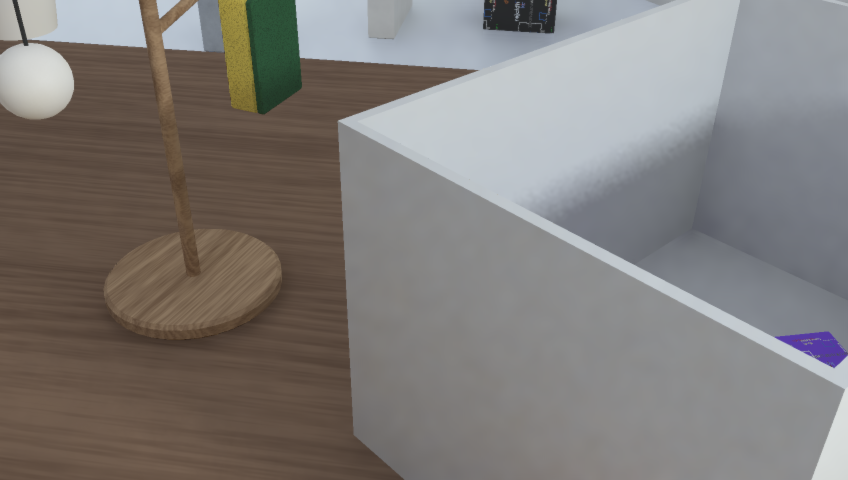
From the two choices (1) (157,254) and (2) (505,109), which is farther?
(1) (157,254)

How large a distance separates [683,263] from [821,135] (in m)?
0.145

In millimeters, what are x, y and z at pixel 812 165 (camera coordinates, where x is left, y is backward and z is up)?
(-294, -649, 56)

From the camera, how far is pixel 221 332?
0.629 metres

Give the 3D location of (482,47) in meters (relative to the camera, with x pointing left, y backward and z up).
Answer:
(-0.231, -3.383, 0.759)

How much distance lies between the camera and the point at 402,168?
0.402 meters

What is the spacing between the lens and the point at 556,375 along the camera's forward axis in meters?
0.373

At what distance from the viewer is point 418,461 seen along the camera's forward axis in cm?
49.7

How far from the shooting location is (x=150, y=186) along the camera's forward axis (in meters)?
0.815

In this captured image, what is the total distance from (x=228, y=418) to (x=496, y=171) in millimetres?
236

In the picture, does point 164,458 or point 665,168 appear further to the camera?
point 665,168

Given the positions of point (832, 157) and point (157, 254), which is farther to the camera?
point (157, 254)

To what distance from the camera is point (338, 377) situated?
1.949ft

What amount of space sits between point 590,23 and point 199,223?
3142 millimetres

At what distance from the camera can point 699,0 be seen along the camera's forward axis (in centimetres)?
60.4

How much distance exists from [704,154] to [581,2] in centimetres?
334.5

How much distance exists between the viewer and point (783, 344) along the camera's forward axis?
28.7 cm
